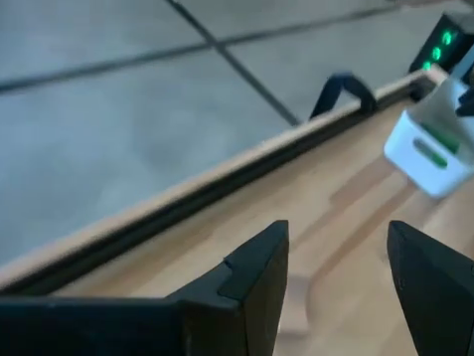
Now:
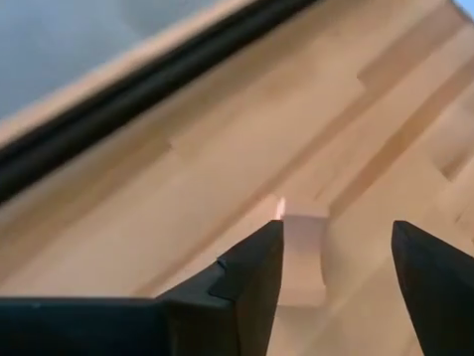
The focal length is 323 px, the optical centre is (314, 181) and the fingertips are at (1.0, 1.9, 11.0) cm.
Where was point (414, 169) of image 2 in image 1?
[364, 258]
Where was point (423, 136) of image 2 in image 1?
[370, 237]
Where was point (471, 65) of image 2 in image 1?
[399, 195]
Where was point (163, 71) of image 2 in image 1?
[201, 196]
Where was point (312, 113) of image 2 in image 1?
[300, 219]
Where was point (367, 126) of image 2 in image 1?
[334, 229]
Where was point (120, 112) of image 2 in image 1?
[174, 218]
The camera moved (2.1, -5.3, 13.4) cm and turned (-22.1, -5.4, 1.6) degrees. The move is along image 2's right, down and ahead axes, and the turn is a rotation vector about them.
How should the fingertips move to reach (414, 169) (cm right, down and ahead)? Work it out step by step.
Match in image 1: (364, 258)
Lens distortion: small
With the camera's turn undone = (364, 258) rotated by (22.1, 5.4, -1.6) degrees = (395, 130)
Parallax in y = 130 - 169 = -39 px
Pixels from centre = 130 - 181 = -51 px
Depth = (focal length · move down - pixels from centre · move ahead) / parallax = (323 · (-5.3) - (-51) · 13.4) / (-39) = (-1711.9 - (-683.4)) / (-39) = -1028.5 / (-39) = 26.4 cm
Right of the camera = (x - centre x) · depth / focal length = (414 - 314) · 26.4 / 323 = 8.2 cm
Down from the camera = (y - centre y) · depth / focal length = (169 - 181) · 26.4 / 323 = -1.0 cm
From the fingertips = (right, down, depth) - fingertips = (8.2, -1.0, 26.4) - (1.0, 1.9, 11.0) = (7.2, -2.9, 15.4) cm
Is that point where the fingertips would close? no
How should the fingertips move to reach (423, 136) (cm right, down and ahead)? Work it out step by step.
Match in image 1: (370, 237)
Lens distortion: small
With the camera's turn undone = (370, 237) rotated by (22.1, 5.4, -1.6) degrees = (403, 108)
Parallax in y = 108 - 136 = -28 px
Pixels from centre = 108 - 181 = -73 px
Depth = (focal length · move down - pixels from centre · move ahead) / parallax = (323 · (-5.3) - (-73) · 13.4) / (-28) = (-1711.9 - (-978.2)) / (-28) = -733.7 / (-28) = 26.2 cm
Right of the camera = (x - centre x) · depth / focal length = (423 - 314) · 26.2 / 323 = 8.8 cm
Down from the camera = (y - centre y) · depth / focal length = (136 - 181) · 26.2 / 323 = -3.7 cm
From the fingertips = (right, down, depth) - fingertips = (8.8, -3.7, 26.2) - (1.0, 1.9, 11.0) = (7.8, -5.6, 15.2) cm
Is that point where the fingertips would close? no
